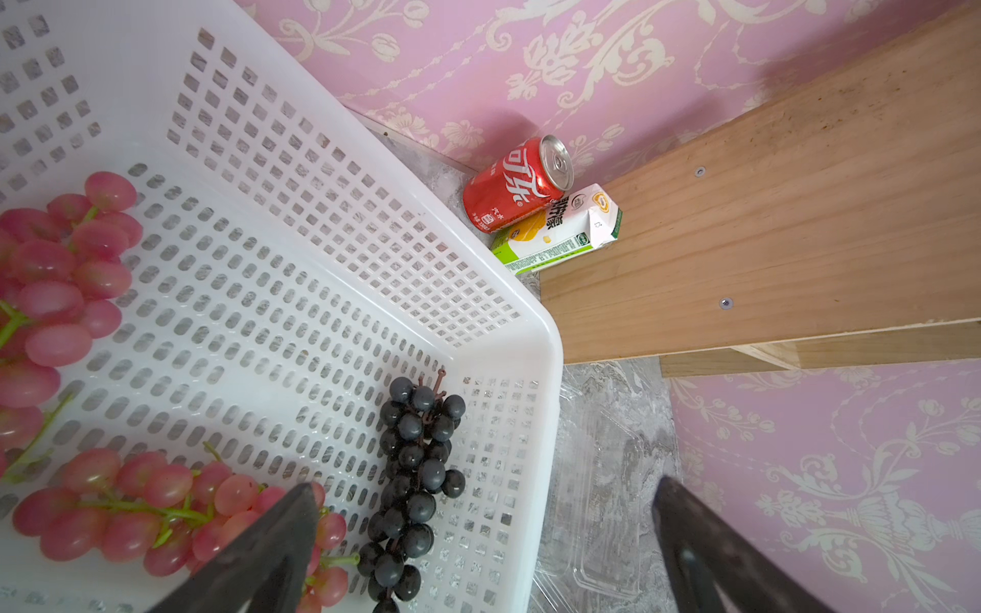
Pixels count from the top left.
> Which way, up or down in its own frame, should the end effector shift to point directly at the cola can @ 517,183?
up
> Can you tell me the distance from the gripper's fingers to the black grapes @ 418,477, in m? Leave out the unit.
0.18
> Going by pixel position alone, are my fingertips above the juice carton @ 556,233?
no
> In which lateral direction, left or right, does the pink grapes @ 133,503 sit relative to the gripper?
left
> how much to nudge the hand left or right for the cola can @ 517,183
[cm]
3 right
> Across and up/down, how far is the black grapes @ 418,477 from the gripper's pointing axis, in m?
0.05 left and 0.14 down
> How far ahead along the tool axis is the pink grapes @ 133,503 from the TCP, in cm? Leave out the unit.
4
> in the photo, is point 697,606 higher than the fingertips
no
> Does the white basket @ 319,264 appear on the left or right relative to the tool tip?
left
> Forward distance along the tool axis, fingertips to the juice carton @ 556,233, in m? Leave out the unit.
0.28
